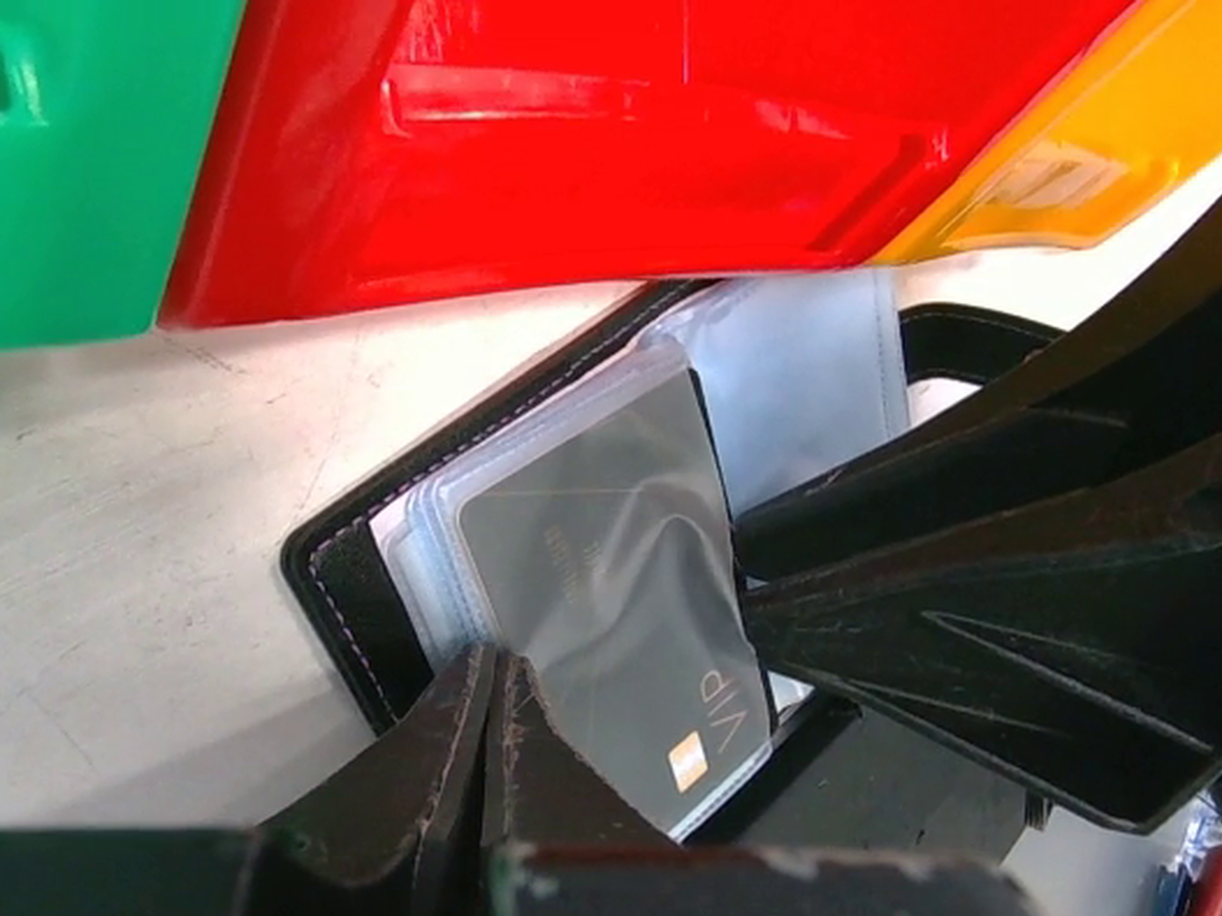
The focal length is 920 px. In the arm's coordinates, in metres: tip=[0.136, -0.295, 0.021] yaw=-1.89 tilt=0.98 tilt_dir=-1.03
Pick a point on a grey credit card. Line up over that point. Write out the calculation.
Grey credit card: at (599, 550)
Where the gripper would land: (464, 661)
Offset right in the picture ≈ 0.022 m
Offset up in the picture ≈ 0.018 m
Picture right, in the arm's axes = (cos(yaw), sin(yaw)) = (cos(-1.89), sin(-1.89)) = (-0.314, -0.949)
Picture up, in the arm's axes = (-sin(yaw), cos(yaw)) = (0.949, -0.314)
Move = offset right × picture right + offset up × picture up = 0.022 × (-0.314, -0.949) + 0.018 × (0.949, -0.314) = (0.010, -0.027) m
New position = tip + move = (0.136, -0.295) + (0.010, -0.027) = (0.146, -0.322) m
Distance to move = √(0.010² + (-0.027)²) = 0.029 m
Lined up before moving (within 0.02 m)? 0.029 ≥ 0.02, so no
